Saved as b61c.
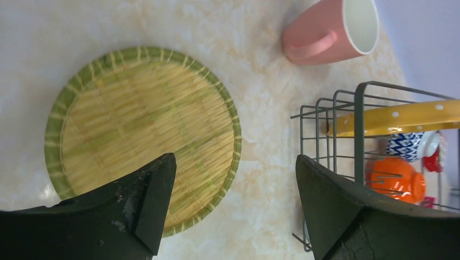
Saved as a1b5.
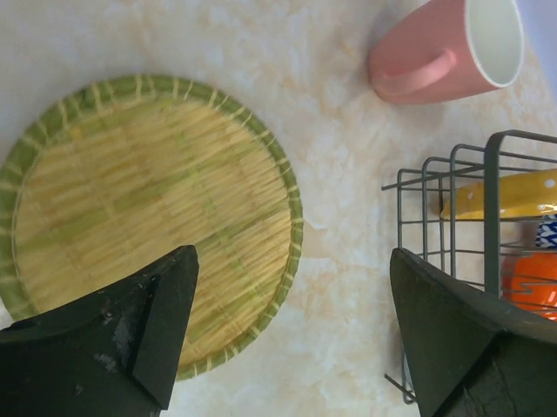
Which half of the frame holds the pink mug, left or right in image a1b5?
right
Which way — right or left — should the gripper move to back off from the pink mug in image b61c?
left
